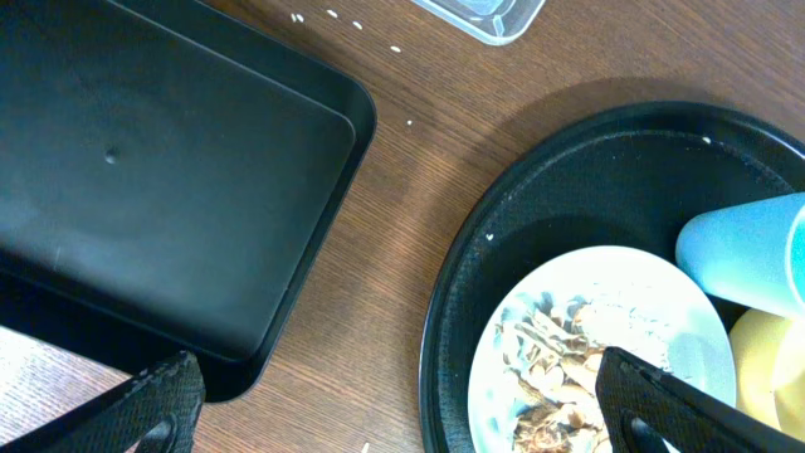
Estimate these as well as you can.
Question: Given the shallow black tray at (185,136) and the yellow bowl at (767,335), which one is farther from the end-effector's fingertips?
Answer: yellow bowl

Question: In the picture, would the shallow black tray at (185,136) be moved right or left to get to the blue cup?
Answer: right

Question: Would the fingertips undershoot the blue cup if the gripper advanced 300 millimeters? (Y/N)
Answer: N

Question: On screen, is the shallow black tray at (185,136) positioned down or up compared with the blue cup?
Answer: up

